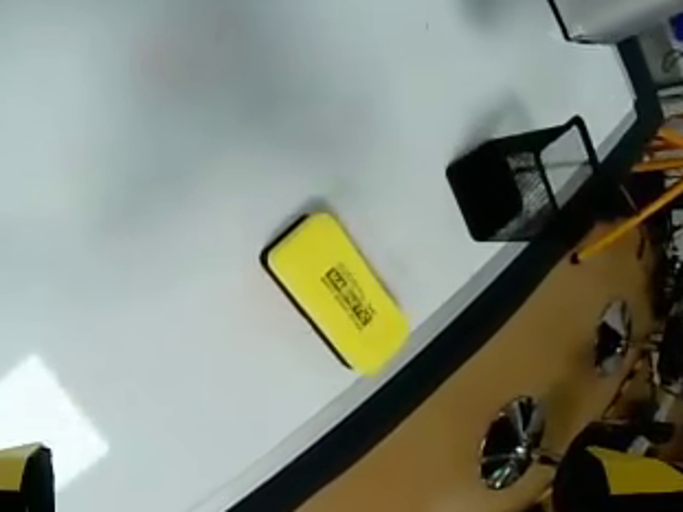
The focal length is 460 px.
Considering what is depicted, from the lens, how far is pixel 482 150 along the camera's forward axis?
377 millimetres

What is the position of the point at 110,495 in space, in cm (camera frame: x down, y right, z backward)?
(15.7, -14.8, -24.5)

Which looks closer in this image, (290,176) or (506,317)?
(290,176)

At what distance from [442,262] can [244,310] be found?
0.165 meters

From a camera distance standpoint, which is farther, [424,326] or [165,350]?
[424,326]

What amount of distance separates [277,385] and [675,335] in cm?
193.5

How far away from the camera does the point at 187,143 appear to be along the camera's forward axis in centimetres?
26.9

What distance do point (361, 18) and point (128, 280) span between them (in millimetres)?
256

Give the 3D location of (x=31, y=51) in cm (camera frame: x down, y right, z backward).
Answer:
(-12.7, -18.8, -21.7)

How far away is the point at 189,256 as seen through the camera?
0.892 feet

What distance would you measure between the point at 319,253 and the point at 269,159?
0.071m

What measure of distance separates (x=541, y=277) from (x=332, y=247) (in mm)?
257

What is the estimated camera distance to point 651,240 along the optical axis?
2160mm

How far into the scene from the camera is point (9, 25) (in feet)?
0.682

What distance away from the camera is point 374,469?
128.6 centimetres

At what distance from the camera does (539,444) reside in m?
1.638

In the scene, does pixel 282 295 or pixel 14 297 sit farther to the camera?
pixel 282 295

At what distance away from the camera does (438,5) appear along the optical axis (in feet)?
1.198

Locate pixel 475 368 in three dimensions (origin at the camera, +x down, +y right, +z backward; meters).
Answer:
(0.373, 0.451, -1.475)

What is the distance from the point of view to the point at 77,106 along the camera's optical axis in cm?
23.5

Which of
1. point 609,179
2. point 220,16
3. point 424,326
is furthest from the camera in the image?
point 609,179

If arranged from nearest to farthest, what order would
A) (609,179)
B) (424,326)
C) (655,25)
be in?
(655,25), (424,326), (609,179)

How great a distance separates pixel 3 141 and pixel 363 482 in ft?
4.325
